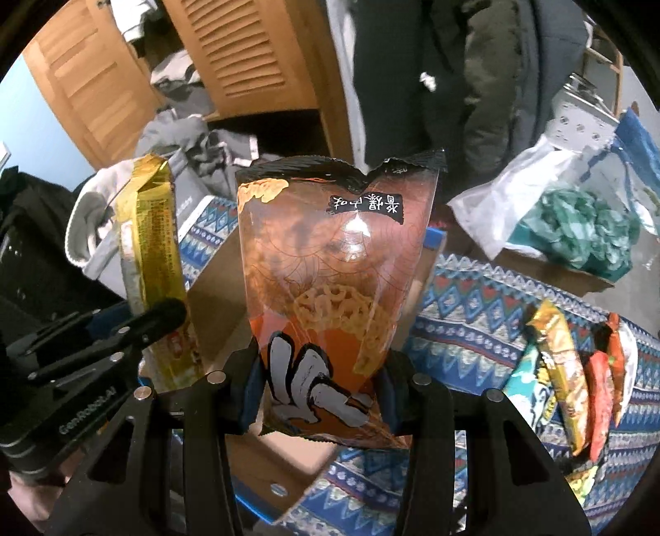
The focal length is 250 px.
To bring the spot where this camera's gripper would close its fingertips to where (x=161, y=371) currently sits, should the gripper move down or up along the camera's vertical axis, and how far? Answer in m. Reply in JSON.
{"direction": "down", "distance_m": 0.030}

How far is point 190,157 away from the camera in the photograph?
0.713 metres

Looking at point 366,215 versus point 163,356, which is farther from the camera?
point 163,356

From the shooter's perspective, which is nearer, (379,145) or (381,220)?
(381,220)

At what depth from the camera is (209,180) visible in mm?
791

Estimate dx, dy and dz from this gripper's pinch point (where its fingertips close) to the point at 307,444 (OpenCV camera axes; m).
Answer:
(-0.016, 0.172, 0.117)

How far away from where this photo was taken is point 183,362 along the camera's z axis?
0.474ft

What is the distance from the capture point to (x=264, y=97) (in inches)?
22.72

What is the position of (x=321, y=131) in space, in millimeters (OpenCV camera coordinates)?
(4, -386, 654)

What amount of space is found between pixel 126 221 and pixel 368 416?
0.526 ft

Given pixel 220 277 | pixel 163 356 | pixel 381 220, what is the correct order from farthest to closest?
1. pixel 220 277
2. pixel 163 356
3. pixel 381 220

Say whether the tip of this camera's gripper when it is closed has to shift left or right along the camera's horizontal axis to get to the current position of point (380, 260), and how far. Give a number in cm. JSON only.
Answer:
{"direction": "right", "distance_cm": 1.8}

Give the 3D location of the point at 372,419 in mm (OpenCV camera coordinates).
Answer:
(21, 60, 86)

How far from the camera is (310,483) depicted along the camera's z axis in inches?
8.42

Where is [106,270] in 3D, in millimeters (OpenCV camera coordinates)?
(-450, 8, 397)

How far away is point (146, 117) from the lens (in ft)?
2.433

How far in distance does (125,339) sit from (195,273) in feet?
1.240

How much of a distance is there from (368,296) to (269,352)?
4.2 centimetres

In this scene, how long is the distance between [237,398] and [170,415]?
2.4 cm

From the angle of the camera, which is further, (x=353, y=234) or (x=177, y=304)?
(x=177, y=304)

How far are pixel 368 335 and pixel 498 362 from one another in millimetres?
261

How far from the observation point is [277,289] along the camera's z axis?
0.089m

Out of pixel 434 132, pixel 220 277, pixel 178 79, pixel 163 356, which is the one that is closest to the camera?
pixel 163 356

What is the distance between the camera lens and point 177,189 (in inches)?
19.26

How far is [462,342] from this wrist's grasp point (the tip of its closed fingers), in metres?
0.204

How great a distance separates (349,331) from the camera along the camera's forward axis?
8.1cm

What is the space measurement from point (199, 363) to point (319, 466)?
19.7 centimetres
